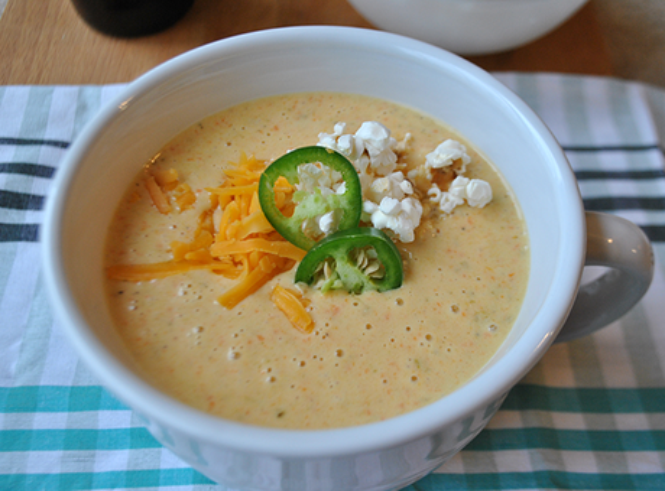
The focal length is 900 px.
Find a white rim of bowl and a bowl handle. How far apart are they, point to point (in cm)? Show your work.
White rim of bowl: at (307, 438), depth: about 19.6 cm
Bowl handle: at (613, 282), depth: about 25.5 cm
Gap in the image plane: about 9.1 cm
Depth gap = 25.5 - 19.6 = 5.9 cm
Straight-line distance = sqrt(gap in the image plane^2 + depth gap^2) = sqrt(9.1^2 + 5.9^2) = 10.8 cm
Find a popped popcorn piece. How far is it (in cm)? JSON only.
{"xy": [461, 194], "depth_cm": 26.1}
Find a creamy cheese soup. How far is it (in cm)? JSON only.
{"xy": [346, 327], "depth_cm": 23.6}
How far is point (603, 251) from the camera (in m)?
0.23
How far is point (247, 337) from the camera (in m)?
0.23
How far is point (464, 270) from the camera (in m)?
0.25
